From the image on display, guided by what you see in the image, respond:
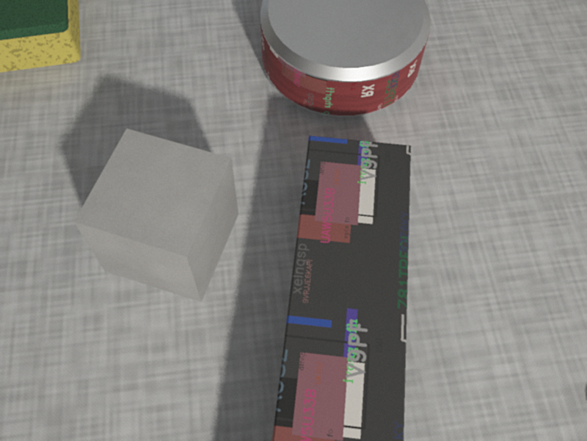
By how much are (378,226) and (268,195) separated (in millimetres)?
67

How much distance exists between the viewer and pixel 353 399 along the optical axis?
218 mm

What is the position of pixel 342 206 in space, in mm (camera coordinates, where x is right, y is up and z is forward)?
(20, 6, 255)

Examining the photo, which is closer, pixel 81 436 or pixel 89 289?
pixel 81 436

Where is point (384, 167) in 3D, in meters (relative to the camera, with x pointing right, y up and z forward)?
(0.038, 0.022, 0.264)

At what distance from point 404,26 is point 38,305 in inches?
8.36

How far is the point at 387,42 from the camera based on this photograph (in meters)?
0.298

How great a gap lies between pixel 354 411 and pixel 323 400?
1.1 cm

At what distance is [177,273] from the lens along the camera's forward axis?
25.0 centimetres

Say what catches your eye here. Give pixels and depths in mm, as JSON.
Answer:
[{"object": "cube", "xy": [161, 214], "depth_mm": 239}]

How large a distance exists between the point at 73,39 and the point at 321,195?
0.538 feet

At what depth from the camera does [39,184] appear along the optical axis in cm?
29.9

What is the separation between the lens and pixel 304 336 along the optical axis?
0.751ft

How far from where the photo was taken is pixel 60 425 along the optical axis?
0.808 feet

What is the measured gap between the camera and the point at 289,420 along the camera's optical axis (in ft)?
0.704

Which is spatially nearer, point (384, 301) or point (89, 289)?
point (384, 301)

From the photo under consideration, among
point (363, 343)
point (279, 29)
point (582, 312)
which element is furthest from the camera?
point (279, 29)

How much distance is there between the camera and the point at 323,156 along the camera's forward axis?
267 mm
